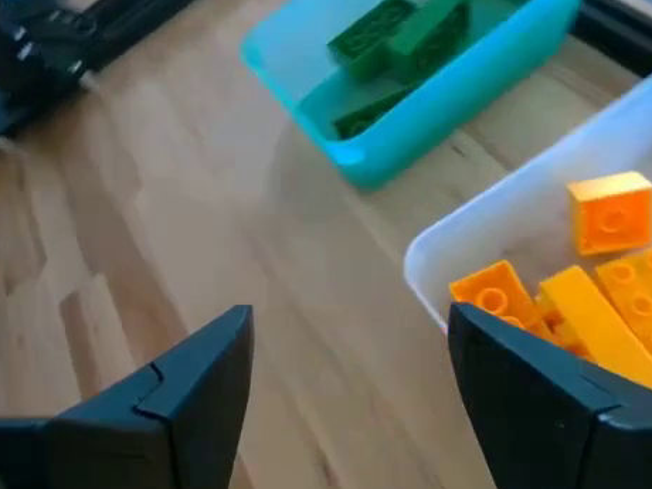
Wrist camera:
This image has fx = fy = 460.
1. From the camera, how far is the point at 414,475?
0.229 meters
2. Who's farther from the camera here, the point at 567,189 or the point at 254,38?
the point at 254,38
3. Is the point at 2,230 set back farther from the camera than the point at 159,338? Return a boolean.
true
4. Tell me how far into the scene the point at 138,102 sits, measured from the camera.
0.414 meters
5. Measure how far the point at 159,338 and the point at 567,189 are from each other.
0.263 meters
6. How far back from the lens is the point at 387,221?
0.291 meters
